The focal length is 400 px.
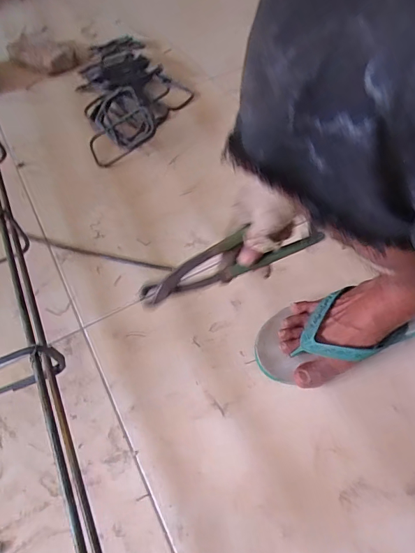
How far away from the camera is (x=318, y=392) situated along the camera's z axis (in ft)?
1.696

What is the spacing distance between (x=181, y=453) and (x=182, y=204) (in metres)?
0.406

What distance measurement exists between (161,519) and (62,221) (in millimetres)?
475

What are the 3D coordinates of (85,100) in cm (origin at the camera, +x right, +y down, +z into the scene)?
(-24.7, -35.6, 81.3)

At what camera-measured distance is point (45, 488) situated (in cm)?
46.7

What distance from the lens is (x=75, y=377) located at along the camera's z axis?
0.543m

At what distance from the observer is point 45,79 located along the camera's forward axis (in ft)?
2.817

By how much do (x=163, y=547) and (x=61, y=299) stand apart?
35.3 cm

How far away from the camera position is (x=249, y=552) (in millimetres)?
427

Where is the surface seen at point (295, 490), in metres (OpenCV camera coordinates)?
(0.101, 0.246, 0.460)

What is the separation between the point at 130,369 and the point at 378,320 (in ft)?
1.079

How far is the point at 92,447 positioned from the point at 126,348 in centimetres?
13.4

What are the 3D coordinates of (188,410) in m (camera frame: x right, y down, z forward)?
(-0.025, 0.171, 0.512)

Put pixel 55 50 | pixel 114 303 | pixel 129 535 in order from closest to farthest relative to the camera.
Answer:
pixel 129 535
pixel 114 303
pixel 55 50

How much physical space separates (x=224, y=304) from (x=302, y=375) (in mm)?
152

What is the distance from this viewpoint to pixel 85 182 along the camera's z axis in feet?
2.365

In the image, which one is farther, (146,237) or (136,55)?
(136,55)

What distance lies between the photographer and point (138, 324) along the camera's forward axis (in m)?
0.579

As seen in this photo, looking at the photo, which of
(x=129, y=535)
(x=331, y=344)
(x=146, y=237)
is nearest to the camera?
(x=129, y=535)

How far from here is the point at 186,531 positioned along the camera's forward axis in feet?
1.443

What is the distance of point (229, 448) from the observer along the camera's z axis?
0.487m

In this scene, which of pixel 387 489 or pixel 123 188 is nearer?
pixel 387 489

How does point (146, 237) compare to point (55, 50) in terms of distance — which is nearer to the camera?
point (146, 237)
